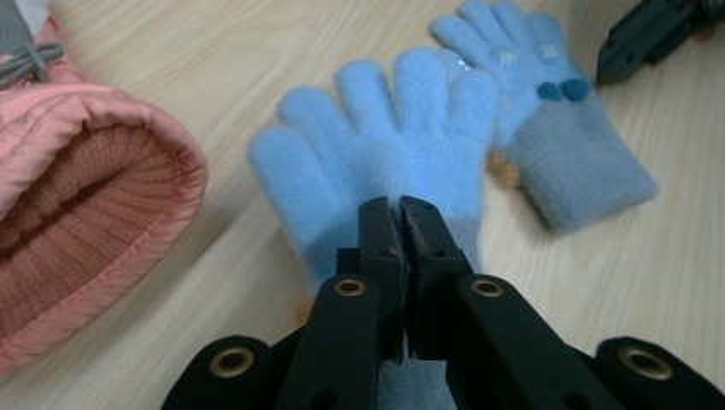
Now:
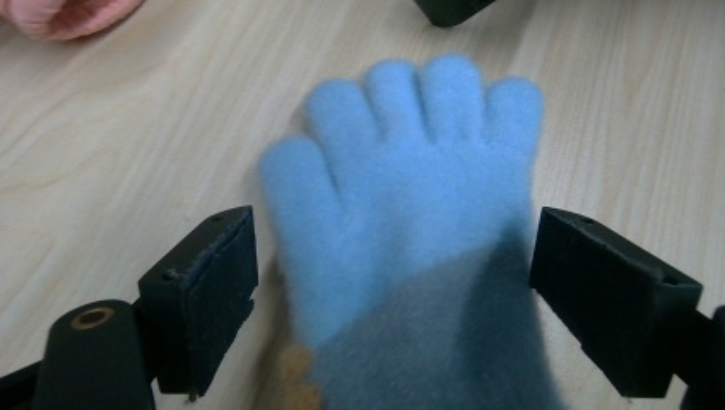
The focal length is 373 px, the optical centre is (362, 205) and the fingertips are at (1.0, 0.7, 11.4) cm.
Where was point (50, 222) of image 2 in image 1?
[278, 48]
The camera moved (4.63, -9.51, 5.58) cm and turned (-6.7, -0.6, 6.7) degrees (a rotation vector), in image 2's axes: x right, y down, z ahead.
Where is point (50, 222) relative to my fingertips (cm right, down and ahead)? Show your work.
Same point in image 1: (278, 48)
Lens distortion: small
Corrected for the turn = (278, 48) rotated by (6.7, 0.6, -6.7) degrees = (256, 6)
Disparity in y = 6 - 222 = -216 px
Pixels from centre = 6 - 205 = -199 px
Depth = (focal length * move down - pixels from centre * move ahead) / disparity = (373 * (-9.51) - (-199) * 5.58) / (-216) = (-3547.23 - (-1110.42)) / (-216) = -2436.81 / (-216) = 11.3 cm
Right of the camera = (x - centre x) * depth / focal length = (50 - 362) * 11.3 / 373 = -9.5 cm
Down from the camera = (y - centre y) * depth / focal length = (222 - 205) * 11.3 / 373 = 0.5 cm
Offset = (right, down, depth) - fingertips = (-9.5, 0.5, 11.3) - (1.0, 0.7, 11.4) = (-10.5, -0.2, -0.1) cm
Would the fingertips close on that exact spot? no
